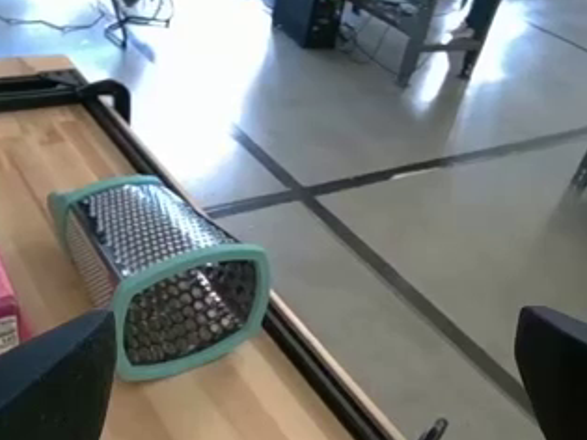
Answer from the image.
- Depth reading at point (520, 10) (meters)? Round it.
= 5.4
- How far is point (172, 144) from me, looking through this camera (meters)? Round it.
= 2.5
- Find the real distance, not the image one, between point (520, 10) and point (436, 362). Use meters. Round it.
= 4.5
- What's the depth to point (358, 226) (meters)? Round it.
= 2.3
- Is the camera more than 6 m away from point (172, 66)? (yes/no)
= no
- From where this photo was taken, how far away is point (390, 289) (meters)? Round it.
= 2.1
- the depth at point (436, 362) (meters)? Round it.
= 1.8
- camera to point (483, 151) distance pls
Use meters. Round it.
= 3.1
